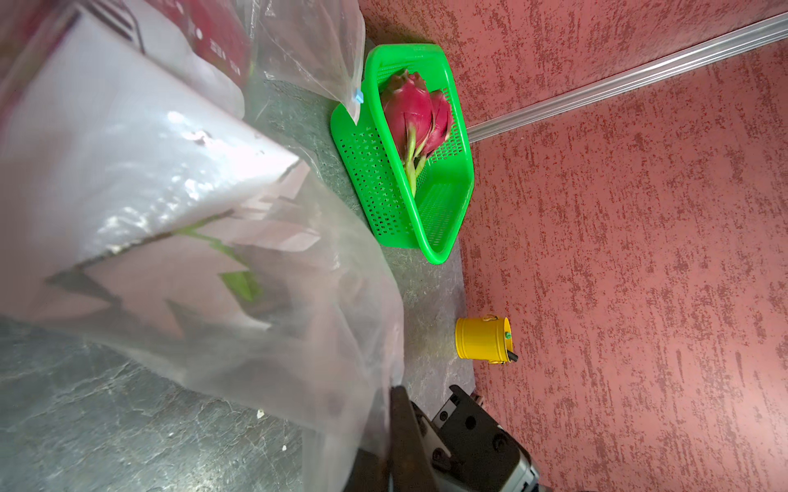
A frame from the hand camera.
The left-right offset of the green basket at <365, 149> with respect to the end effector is 3.1 centimetres to the left.
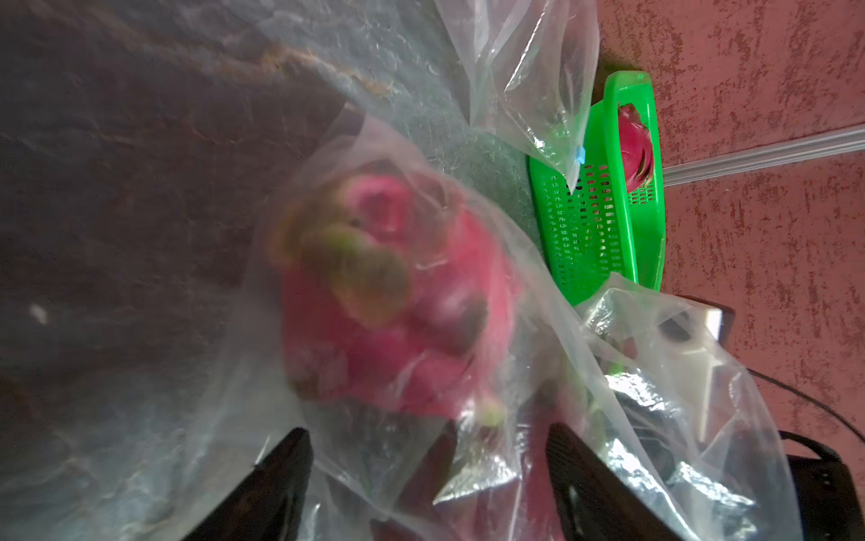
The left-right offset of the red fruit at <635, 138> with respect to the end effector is 25.4 centimetres to the right.
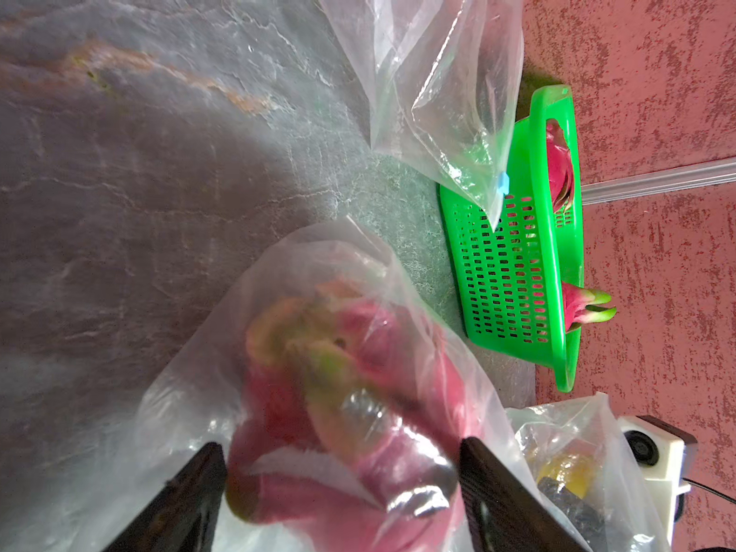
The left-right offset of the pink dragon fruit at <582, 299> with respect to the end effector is 24.7 centimetres to the right.
